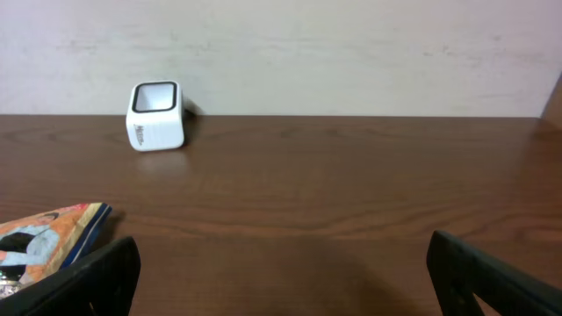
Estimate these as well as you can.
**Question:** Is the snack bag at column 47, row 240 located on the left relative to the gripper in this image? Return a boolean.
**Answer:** True

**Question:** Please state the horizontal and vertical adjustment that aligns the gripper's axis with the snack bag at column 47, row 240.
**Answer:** 20.3 cm left / 9.8 cm down

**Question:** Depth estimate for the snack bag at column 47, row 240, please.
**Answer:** 24.7 cm

